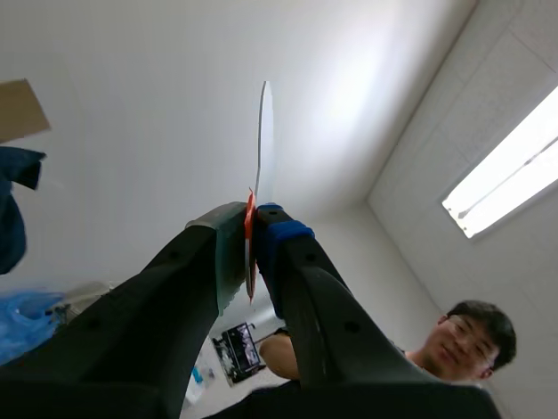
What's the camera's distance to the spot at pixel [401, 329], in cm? about 231.8 centimetres
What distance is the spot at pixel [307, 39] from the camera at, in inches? about 46.2 inches
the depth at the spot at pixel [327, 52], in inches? about 49.5 inches
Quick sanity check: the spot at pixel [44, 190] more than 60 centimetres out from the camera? yes
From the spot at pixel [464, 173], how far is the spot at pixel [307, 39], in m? about 1.085 metres
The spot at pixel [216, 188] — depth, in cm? about 166.6 centimetres
